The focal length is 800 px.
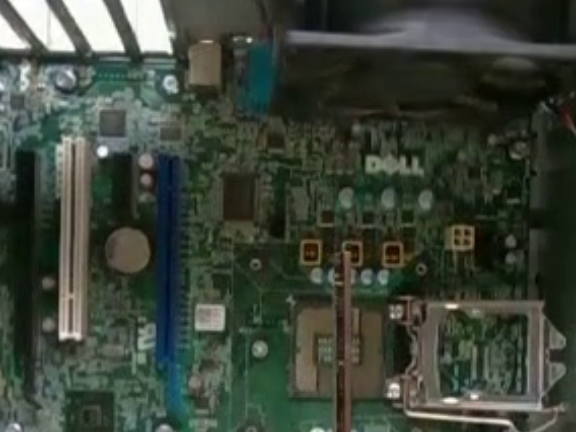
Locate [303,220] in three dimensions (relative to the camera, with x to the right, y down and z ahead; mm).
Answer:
(7, 2, 364)

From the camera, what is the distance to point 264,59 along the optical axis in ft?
1.103

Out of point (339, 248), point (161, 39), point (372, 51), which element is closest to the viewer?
point (372, 51)

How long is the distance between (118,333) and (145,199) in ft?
0.198

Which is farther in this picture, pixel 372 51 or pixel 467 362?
pixel 467 362

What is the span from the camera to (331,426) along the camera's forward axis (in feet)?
1.164

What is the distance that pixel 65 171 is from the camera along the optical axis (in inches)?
13.54

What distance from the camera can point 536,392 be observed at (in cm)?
33.8

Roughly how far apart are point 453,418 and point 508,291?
64 millimetres

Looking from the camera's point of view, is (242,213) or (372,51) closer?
(372,51)

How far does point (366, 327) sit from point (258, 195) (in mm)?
76

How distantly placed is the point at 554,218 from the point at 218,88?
0.524 feet

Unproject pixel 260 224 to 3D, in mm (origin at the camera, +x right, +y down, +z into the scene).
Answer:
(-12, 4, 362)

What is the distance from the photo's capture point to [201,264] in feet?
1.178

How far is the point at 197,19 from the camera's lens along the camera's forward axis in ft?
1.025

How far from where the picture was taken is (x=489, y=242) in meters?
0.367

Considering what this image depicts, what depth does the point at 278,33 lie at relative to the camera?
0.795ft

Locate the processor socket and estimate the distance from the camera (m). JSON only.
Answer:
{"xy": [469, 353], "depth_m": 0.362}
